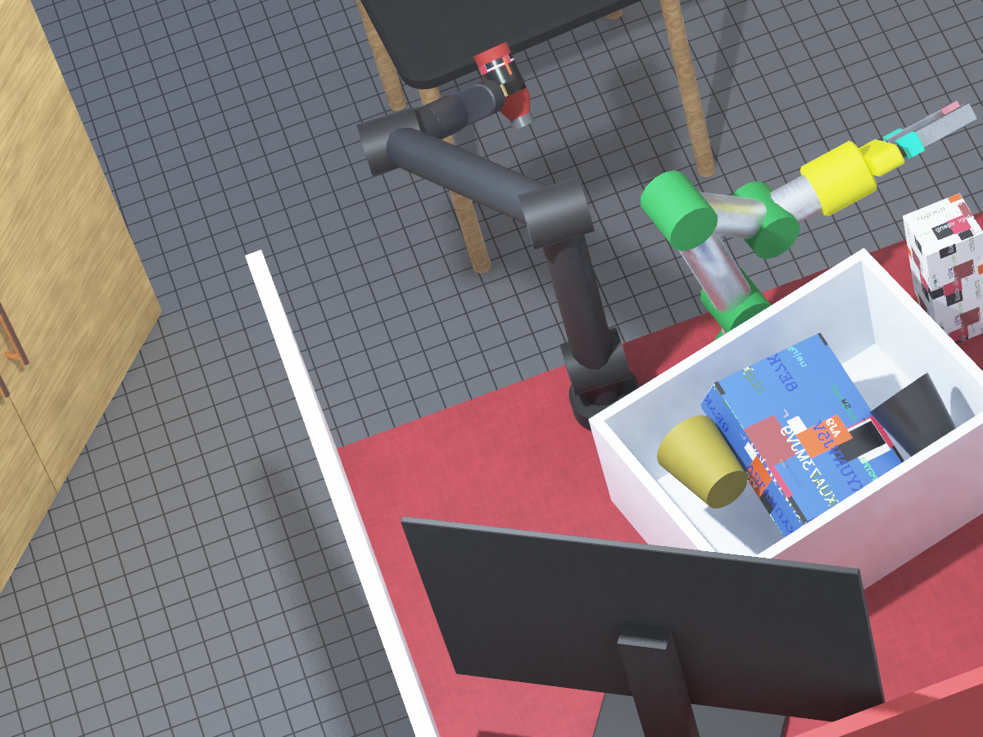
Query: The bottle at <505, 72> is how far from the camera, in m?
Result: 4.61 metres
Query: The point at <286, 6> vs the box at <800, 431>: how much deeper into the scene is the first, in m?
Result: 1.75 metres
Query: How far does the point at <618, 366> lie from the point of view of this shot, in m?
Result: 4.41 metres
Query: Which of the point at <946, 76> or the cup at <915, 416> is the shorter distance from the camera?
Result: the cup at <915, 416>
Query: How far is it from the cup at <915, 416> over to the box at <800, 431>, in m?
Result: 0.13 metres
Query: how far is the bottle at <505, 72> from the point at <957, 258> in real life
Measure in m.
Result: 0.65 metres
